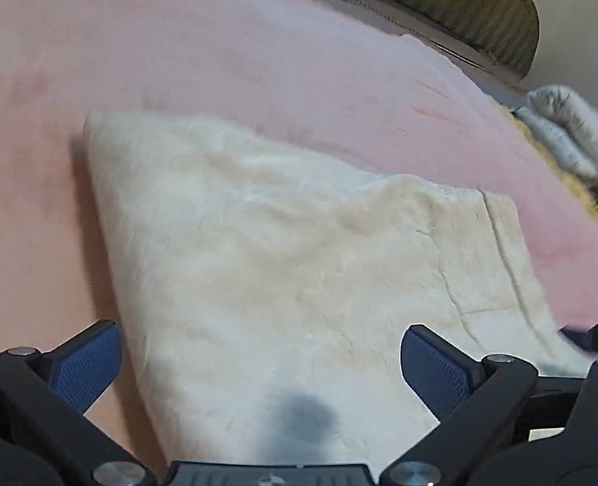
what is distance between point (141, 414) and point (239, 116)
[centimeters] That's roughly 26.4 centimeters.
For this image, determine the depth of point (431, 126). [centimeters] Roughly 59.8 centimeters from the viewpoint.
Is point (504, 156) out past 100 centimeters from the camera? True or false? false
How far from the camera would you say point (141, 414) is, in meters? Roughly 0.168 meters.
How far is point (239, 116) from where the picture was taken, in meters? It's roughly 0.379 meters from the lens.
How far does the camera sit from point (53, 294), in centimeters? Somewhere near 18.3 centimeters.
